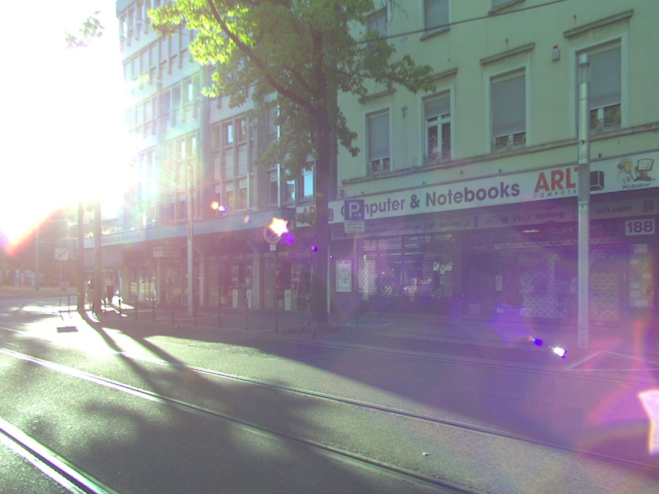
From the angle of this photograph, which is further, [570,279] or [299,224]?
[299,224]

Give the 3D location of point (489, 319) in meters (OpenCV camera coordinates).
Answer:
(4.42, 1.95, 13.77)

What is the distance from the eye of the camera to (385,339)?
37.3 ft

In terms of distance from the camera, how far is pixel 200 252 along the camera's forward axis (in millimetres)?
27149

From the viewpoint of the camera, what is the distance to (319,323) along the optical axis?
14095 mm

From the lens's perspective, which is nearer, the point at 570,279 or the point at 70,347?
the point at 70,347

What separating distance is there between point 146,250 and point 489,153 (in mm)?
22703

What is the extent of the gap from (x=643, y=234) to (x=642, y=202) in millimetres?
779

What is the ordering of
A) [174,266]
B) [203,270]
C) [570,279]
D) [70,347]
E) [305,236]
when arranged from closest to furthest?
[70,347] → [570,279] → [305,236] → [203,270] → [174,266]

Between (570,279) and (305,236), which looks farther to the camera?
(305,236)

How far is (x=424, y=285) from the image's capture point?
663 inches

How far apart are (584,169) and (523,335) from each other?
13.1ft

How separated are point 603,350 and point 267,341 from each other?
6.75 meters

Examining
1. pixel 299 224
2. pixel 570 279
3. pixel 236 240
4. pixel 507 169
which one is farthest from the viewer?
pixel 236 240

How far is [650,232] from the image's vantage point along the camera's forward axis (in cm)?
1193

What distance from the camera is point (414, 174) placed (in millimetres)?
17332

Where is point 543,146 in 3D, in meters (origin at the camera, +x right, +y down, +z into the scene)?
(6.01, -2.74, 14.07)

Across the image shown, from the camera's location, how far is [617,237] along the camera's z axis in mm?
12923

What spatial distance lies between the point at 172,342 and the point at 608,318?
1056cm

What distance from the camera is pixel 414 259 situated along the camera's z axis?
18129 mm

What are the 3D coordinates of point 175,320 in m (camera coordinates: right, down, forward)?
(-5.27, 2.48, 18.14)

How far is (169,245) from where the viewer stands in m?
27.4

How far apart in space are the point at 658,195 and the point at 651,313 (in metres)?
2.80
